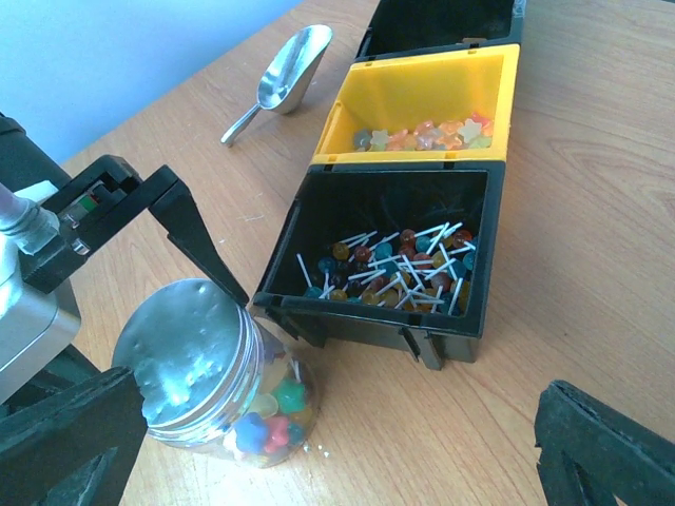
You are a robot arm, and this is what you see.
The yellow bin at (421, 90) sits 36 centimeters from the camera.
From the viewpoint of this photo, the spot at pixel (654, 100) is 34 centimeters away.
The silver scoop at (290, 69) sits 49 centimeters from the camera.
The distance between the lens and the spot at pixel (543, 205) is 32 centimeters.
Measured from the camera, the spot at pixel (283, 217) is 41 centimeters away.
